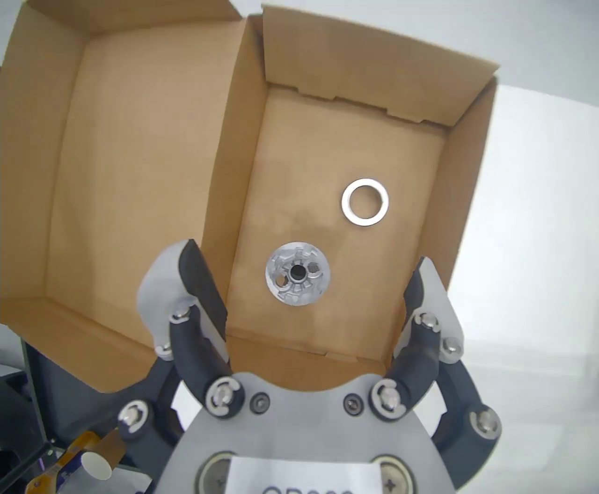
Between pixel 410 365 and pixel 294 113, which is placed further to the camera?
pixel 294 113

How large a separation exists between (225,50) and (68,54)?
6.73 inches

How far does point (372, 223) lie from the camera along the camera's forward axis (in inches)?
9.48

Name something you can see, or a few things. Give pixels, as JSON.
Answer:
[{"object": "flat ring", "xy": [365, 202]}, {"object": "toothed hub", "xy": [298, 273]}]

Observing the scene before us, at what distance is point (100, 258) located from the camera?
0.710ft

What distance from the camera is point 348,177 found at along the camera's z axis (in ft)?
0.80

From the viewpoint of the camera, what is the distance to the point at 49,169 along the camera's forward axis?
213 mm

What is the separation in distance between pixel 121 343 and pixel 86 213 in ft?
0.44

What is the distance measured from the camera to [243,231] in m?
0.25

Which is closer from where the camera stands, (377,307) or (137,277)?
(137,277)

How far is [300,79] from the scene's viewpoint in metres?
0.22

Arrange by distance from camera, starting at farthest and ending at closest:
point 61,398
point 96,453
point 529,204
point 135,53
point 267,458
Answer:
point 61,398, point 96,453, point 529,204, point 135,53, point 267,458

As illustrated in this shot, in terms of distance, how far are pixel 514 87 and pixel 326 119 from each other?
0.23 metres

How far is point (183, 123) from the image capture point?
0.624ft

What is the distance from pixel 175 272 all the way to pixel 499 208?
0.32m

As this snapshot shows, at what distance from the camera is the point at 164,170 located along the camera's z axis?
196mm

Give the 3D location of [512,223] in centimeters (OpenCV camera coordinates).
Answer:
(25.0, -2.8, 24.1)

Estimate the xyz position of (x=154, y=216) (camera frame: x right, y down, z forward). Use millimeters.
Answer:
(-126, -29, 201)
